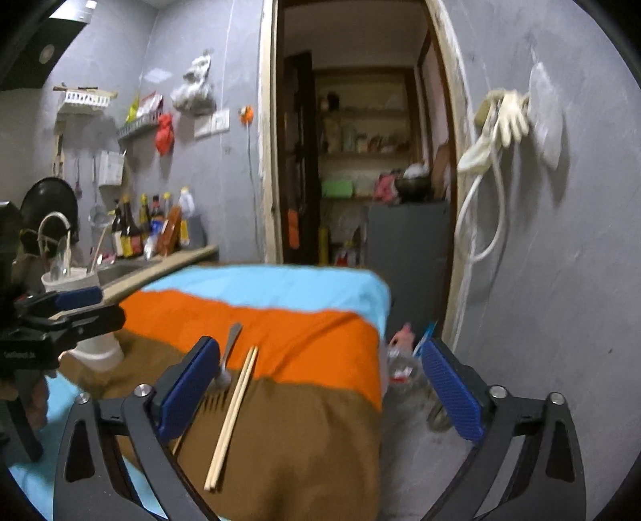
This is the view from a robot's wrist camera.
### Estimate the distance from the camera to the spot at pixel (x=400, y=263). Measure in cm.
~118.0 centimetres

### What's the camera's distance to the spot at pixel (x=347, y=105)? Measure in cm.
~182.5 centimetres

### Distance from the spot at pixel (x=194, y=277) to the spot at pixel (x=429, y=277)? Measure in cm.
~107.7 centimetres

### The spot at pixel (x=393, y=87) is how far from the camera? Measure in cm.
~168.2 centimetres

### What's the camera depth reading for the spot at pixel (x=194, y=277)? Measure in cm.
~51.8 centimetres

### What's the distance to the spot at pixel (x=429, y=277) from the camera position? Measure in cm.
~117.4 centimetres

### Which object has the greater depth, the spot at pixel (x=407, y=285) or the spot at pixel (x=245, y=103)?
the spot at pixel (x=407, y=285)

